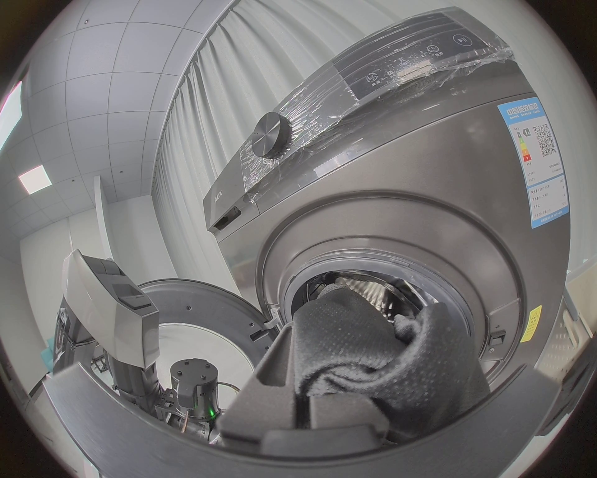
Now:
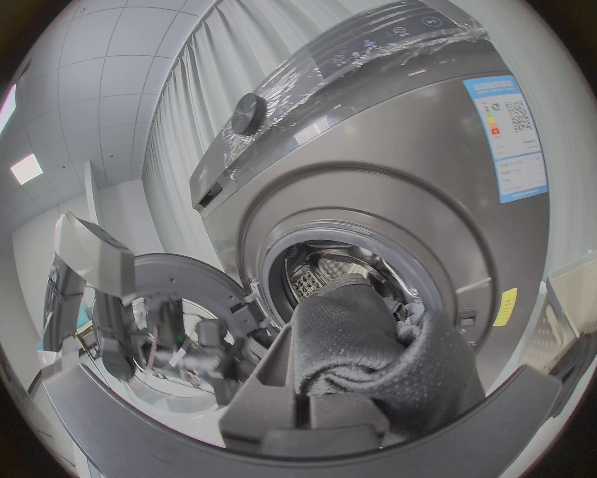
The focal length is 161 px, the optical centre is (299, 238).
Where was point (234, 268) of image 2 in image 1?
[252, 292]
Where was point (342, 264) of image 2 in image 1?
[359, 282]
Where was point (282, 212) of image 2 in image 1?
[308, 239]
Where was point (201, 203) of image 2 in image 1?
[216, 226]
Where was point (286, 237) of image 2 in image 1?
[314, 265]
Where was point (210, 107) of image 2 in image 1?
[219, 127]
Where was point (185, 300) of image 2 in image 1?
[202, 328]
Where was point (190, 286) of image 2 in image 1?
[207, 313]
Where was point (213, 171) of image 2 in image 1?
[231, 194]
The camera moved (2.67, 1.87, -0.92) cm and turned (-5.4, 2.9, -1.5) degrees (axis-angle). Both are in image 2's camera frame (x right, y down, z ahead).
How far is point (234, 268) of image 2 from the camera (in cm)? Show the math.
Match in image 1: (252, 292)
Lens distortion: small
With the camera's turn undone = (252, 292) rotated by (5.4, -2.9, 1.5) degrees = (243, 275)
Parallax in x = 243 − 234 = 9 px, too small to triangulate
Depth ≈ 36.6 cm
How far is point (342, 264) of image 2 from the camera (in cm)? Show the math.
Match in image 1: (359, 282)
Lens distortion: small
With the camera's turn undone = (359, 282) rotated by (5.4, -2.9, 1.5) degrees = (348, 267)
Parallax in x = 348 − 342 = 6 px, too small to triangulate
Depth ≈ 57.4 cm
